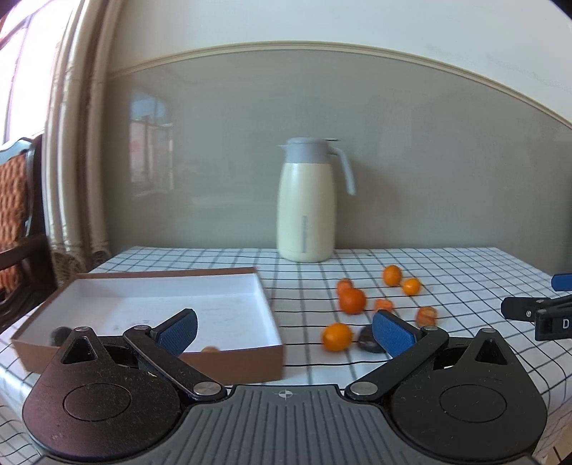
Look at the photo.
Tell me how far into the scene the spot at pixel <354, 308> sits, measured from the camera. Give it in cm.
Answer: About 37.4 centimetres.
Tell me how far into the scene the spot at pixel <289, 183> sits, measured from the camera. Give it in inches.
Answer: About 22.5 inches.
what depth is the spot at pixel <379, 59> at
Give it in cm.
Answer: About 58.2 centimetres.
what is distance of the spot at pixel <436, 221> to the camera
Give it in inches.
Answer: About 27.5 inches.
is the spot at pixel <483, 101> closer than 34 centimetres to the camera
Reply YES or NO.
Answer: NO.
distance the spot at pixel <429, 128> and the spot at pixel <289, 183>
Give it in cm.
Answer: About 45.4 centimetres.
